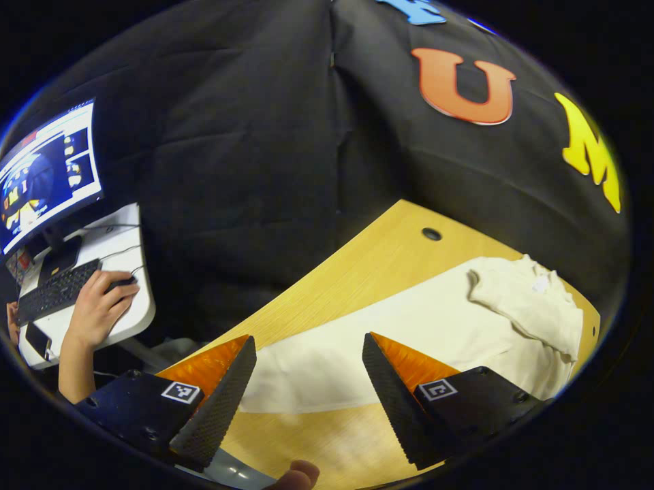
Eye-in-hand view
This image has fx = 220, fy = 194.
What's the length of the vector from the small white desk seen at <141, 313> to the point at <453, 382>? Round it.
About 0.36 m.
What's the length of the vector from the point at <295, 251> to the point at <145, 302>? Round it.
About 0.63 m.
What's the length of the vector from the point at <170, 310> to the point at <383, 175>? Round it.
About 1.11 m.
What's the length of the vector from the point at <148, 173> to the point at <199, 338>? Round it.
About 0.90 m.
The point at <199, 338> — depth? Round it.
About 0.88 m.
Is the point at <453, 382> in excess of 0.05 m from the lens?
Yes.
So how far away from us is the small white desk seen at <141, 313> in this picture? Round it.
About 0.22 m.
From the viewpoint of this shot, is the point at <145, 302> under 0.1 m away?
No.
